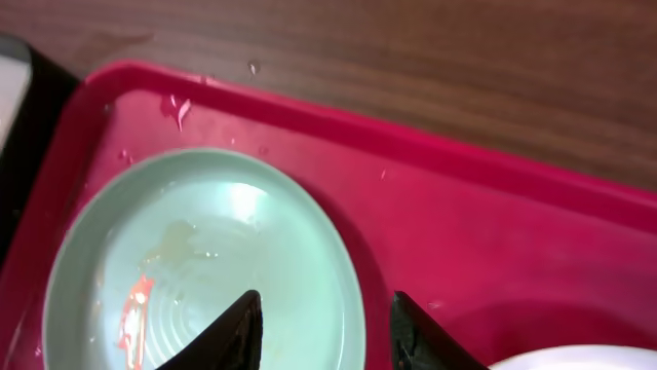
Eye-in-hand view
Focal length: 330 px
Q: Along the line the hand is pointing, how far ahead of the fingertips does the red tray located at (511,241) lie? No need to be exact.
A: About 64 millimeters.
Q: Horizontal alignment with the red tray requires moving which way, left or right?
A: Right.
